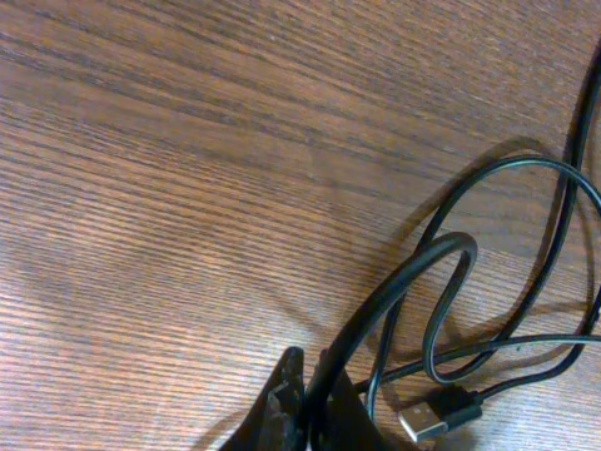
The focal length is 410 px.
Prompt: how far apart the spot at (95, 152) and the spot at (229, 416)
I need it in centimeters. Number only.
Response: 9

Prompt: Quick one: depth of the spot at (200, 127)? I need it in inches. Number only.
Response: 4

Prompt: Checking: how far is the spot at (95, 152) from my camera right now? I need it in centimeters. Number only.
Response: 11

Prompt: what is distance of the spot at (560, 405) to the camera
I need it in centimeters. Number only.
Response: 18

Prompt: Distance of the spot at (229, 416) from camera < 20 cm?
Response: Yes

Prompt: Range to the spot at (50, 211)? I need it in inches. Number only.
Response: 4

